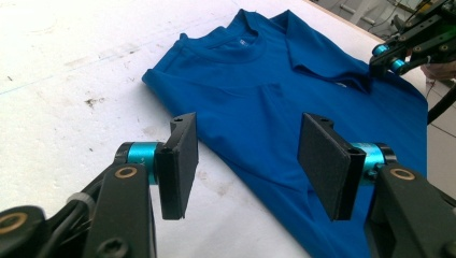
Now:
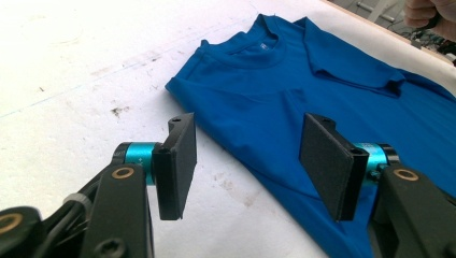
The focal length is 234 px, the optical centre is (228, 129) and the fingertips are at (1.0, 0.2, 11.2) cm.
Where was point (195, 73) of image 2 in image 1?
[173, 66]
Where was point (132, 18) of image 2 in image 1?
[111, 10]
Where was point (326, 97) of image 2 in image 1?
[303, 92]
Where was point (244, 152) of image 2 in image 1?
[219, 143]
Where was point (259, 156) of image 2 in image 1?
[234, 147]
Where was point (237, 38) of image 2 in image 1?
[216, 32]
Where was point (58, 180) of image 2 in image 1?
[26, 170]
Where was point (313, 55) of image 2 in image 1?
[293, 51]
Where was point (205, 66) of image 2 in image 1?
[184, 59]
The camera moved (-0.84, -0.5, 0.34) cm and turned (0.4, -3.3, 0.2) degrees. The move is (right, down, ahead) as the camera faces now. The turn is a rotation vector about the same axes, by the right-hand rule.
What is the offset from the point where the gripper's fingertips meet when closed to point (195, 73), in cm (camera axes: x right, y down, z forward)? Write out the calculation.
In image 1: (173, 66)
Lens distortion: small
Without the rotation = (173, 66) rotated by (-0.4, 3.3, -0.2) degrees = (187, 69)
Shift in x = 187 − 195 = -8 px, too small to triangulate
Estimated depth ≈ 22.5 cm
Right of the camera = (x − centre x) × depth / focal length = (195 − 228) × 22.5 / 234 = -3.2 cm
Down from the camera = (y − centre y) × depth / focal length = (73 − 129) × 22.5 / 234 = -5.4 cm
Offset = (right, down, depth) − fingertips = (-3.2, -5.4, 22.5) − (1.0, 0.2, 11.2) = (-4.2, -5.6, 11.3) cm
Between the fingers? no
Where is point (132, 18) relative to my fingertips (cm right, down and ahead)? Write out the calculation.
In image 1: (111, 10)
Lens distortion: small
Without the rotation = (111, 10) rotated by (-0.4, 3.3, -0.2) degrees = (127, 16)
Shift in x = 127 − 132 = -5 px, too small to triangulate
Estimated depth ≈ 27.3 cm
Right of the camera = (x − centre x) × depth / focal length = (132 − 228) × 27.3 / 234 = -11.2 cm
Down from the camera = (y − centre y) × depth / focal length = (18 − 129) × 27.3 / 234 = -13.0 cm
Offset = (right, down, depth) − fingertips = (-11.2, -13.0, 27.3) − (1.0, 0.2, 11.2) = (-12.2, -13.2, 16.1) cm
Between the fingers? no
